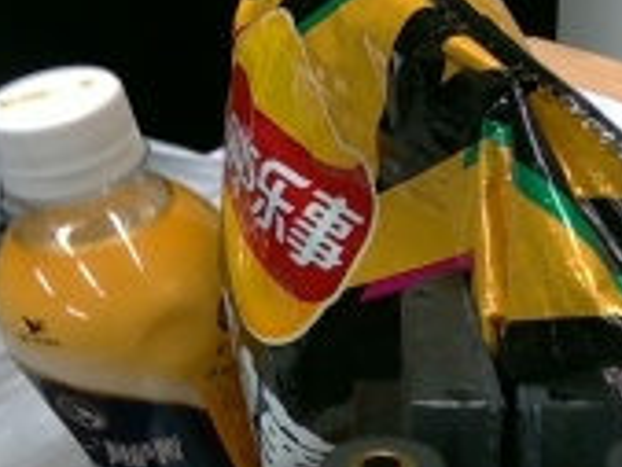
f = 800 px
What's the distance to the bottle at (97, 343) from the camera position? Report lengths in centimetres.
The bottle at (97, 343) sits about 18.1cm away.
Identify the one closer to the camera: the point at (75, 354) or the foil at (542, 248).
The foil at (542, 248).
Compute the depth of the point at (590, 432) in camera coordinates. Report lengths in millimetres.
Depth: 76mm.
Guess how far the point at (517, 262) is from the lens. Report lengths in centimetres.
Looks like 8.8cm.
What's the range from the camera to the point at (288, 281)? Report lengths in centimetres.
13.2cm or so.
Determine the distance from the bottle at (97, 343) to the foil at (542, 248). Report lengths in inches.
Straight line: 4.8in.
